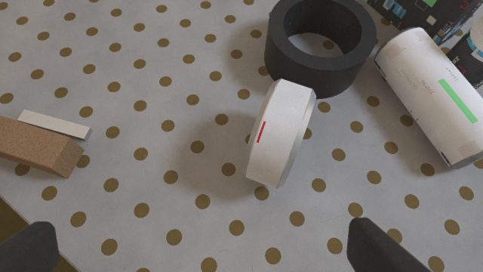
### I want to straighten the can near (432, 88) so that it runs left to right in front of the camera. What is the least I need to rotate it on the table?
about 68°

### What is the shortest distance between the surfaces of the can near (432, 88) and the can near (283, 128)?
about 10 cm

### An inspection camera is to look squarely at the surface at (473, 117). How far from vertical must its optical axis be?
about 18°

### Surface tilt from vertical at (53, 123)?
about 90°

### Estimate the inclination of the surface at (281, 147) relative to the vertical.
about 51°

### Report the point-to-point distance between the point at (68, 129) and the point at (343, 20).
about 29 cm

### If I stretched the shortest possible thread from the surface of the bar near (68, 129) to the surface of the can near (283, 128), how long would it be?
about 15 cm

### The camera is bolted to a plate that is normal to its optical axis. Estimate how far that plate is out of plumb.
about 65°

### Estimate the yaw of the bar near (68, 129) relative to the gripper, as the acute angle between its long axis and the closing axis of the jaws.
about 17°

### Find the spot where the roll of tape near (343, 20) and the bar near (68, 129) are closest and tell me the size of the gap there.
about 19 cm

